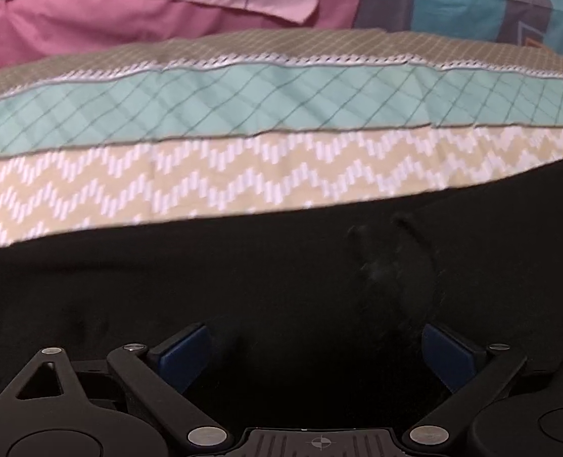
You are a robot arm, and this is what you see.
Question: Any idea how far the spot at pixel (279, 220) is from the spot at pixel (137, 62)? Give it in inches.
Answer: Approx. 9 inches

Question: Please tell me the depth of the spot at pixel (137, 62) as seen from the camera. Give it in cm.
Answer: Approx. 33 centimetres

